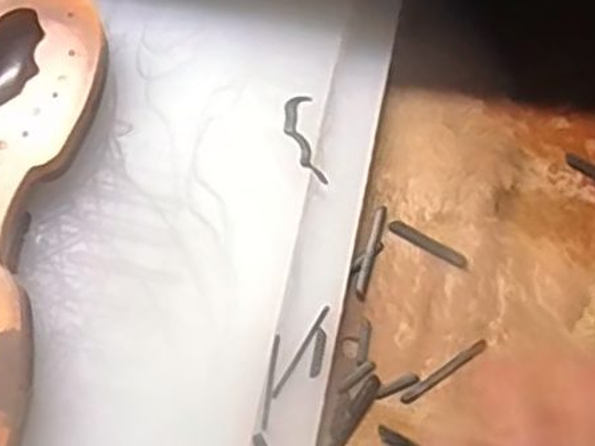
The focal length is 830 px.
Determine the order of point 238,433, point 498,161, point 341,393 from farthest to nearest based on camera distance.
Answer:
point 498,161 → point 341,393 → point 238,433

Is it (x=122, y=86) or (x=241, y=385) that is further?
(x=122, y=86)

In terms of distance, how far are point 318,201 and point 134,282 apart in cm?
9.5

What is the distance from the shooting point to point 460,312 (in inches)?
16.32

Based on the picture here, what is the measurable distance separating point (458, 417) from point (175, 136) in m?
0.19

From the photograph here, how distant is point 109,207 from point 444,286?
169 millimetres

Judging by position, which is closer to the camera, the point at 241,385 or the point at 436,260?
the point at 241,385

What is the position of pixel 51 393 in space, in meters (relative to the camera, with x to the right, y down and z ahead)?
(-0.107, 0.074, 0.359)

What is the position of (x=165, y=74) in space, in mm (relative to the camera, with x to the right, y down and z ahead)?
(-66, -74, 416)

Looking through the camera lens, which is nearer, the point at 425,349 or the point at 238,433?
the point at 238,433

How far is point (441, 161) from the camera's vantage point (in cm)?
44.2

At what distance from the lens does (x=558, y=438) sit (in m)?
0.33

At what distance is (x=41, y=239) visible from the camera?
1.258 feet

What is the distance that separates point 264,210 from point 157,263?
0.06 metres

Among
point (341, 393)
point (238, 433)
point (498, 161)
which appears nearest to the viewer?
point (238, 433)

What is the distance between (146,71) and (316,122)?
89 millimetres

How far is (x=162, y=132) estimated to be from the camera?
0.41m

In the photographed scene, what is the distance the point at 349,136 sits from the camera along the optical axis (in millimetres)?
417

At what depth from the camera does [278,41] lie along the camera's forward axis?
0.42 m

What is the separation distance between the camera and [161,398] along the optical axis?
1.189 ft

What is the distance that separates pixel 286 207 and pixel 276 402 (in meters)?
0.09

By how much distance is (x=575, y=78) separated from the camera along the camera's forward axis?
1.699 feet

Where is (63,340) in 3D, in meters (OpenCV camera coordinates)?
(-0.104, 0.052, 0.367)
